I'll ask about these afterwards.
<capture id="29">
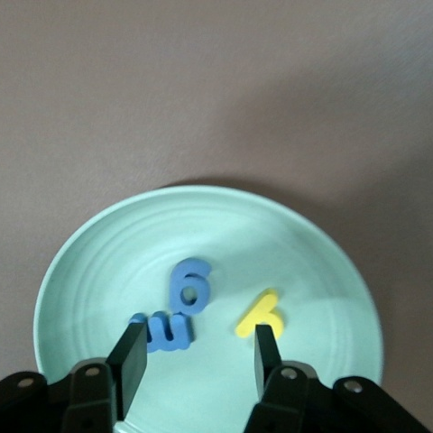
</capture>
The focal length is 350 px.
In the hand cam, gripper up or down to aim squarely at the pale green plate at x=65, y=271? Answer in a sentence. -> The answer is up.
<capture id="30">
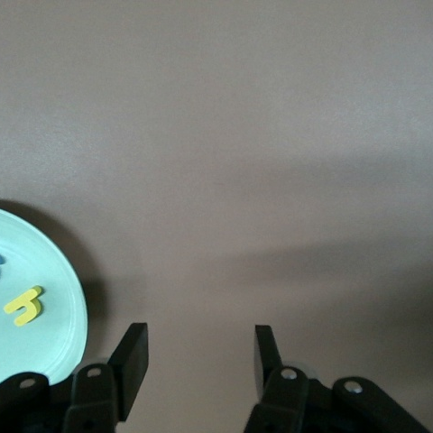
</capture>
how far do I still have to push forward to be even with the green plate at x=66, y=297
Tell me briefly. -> Around 5.6 inches forward.
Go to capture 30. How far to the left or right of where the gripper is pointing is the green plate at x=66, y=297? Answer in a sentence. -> It's 5.0 inches left.
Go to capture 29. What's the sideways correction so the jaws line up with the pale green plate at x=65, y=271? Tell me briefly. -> For the pale green plate at x=65, y=271: 3.2 inches left.
